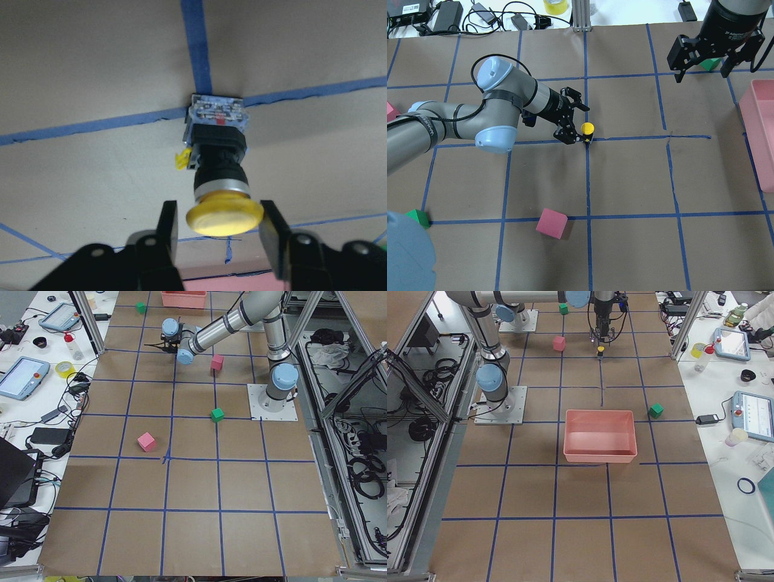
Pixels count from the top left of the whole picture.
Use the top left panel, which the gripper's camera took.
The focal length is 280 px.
Is the yellow cap at pixel (x=224, y=217) less than 1.8 centimetres away from the gripper tips or not?
Answer: nope
